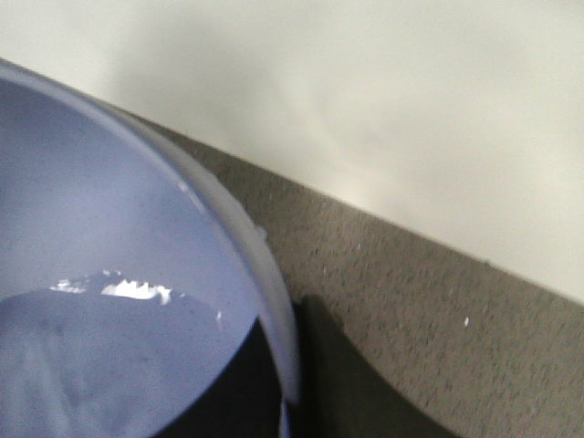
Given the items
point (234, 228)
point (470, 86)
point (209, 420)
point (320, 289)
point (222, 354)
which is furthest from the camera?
point (320, 289)

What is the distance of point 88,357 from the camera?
0.155 m

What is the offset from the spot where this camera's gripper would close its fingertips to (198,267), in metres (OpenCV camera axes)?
(-0.032, -0.013, 0.027)

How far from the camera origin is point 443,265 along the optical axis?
1.311ft

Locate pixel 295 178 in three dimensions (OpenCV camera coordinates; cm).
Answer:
(0.0, -2.9, 42.3)

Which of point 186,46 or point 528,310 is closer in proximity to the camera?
point 186,46

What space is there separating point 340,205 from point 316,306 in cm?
31.0

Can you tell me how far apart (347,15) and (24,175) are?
196mm

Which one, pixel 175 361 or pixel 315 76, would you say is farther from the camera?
pixel 315 76

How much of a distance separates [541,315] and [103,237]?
37.3cm

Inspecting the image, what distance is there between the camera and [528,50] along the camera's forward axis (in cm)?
23.9

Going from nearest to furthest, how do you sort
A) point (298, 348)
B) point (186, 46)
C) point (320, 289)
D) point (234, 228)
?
point (298, 348) < point (234, 228) < point (186, 46) < point (320, 289)

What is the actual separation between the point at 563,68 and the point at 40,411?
0.283 m

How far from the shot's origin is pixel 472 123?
29.1 centimetres

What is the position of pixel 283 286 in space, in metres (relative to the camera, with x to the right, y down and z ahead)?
(-0.003, 0.020, 0.115)

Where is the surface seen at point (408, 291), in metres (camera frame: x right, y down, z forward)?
(0.097, 0.070, 0.384)

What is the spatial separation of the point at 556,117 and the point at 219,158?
27.7cm

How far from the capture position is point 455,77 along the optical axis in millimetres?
268

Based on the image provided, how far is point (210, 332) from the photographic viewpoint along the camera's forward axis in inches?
5.73

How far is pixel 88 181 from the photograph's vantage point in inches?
5.60

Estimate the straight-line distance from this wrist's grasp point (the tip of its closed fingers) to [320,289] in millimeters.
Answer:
263

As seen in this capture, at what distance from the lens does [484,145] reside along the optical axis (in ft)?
0.992

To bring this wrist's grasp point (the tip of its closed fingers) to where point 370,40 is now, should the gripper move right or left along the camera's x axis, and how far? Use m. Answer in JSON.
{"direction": "right", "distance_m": 0.044}

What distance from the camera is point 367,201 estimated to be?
40.7cm

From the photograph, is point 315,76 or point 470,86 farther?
point 315,76

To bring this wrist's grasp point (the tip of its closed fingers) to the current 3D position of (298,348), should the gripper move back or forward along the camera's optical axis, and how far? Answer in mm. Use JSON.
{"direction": "back", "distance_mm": 18}

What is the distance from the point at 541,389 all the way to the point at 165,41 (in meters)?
0.399
